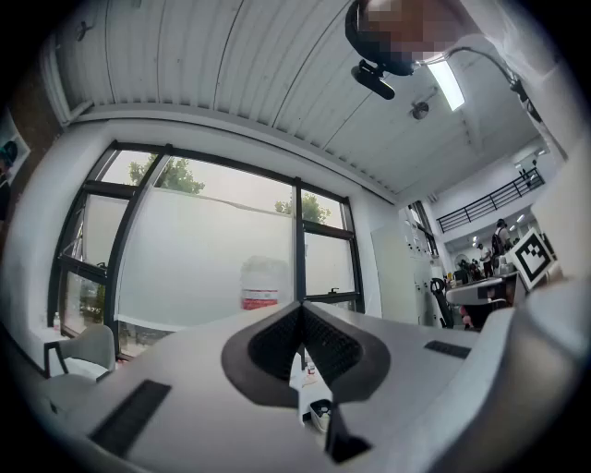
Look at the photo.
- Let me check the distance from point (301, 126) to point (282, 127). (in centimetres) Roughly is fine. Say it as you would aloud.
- Twenty-three centimetres
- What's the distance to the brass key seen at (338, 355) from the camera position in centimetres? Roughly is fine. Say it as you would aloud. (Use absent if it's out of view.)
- absent
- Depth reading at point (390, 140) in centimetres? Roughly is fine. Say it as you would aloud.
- One hundred forty-seven centimetres
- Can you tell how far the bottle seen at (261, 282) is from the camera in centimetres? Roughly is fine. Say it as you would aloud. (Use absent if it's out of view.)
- Sixty-three centimetres
